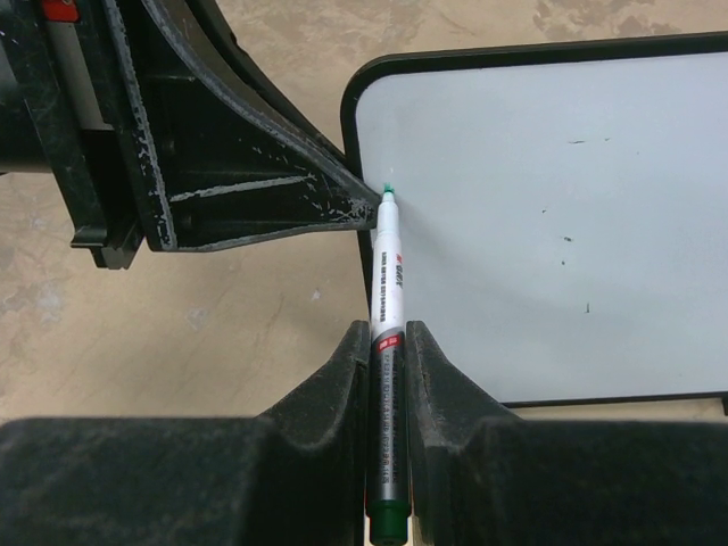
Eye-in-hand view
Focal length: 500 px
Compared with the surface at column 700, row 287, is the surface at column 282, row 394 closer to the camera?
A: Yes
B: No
B: No
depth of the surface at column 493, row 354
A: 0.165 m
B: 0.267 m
B: 0.267 m
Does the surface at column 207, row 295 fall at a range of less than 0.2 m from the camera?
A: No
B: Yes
A: No
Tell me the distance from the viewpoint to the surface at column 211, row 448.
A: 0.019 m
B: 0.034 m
B: 0.034 m
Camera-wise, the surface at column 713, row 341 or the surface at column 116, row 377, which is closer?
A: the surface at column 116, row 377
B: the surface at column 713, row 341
B: the surface at column 713, row 341
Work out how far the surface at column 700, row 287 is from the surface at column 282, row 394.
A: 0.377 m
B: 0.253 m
B: 0.253 m
